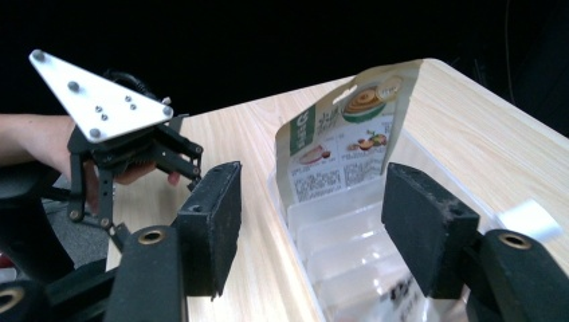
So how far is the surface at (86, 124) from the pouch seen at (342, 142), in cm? 20 cm
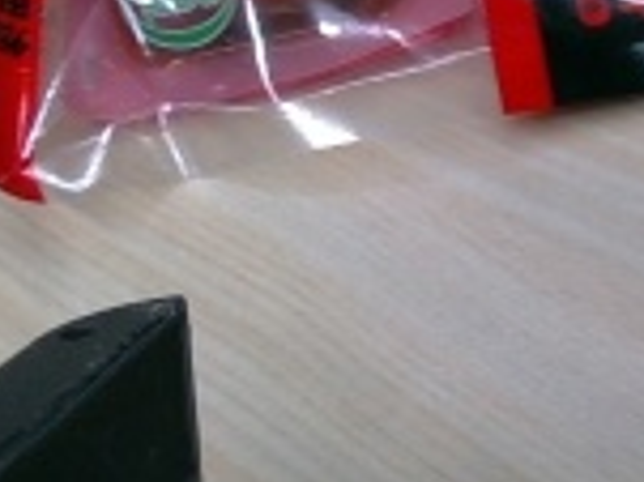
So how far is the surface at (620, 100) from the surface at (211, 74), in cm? 7 cm
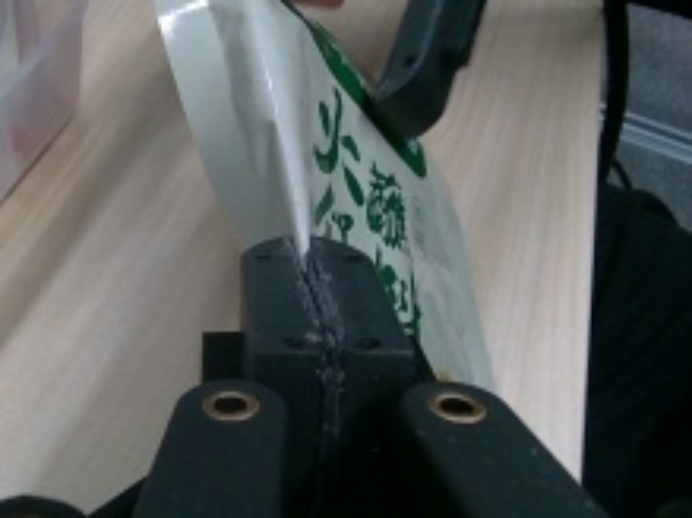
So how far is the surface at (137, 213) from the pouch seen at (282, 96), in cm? 13 cm
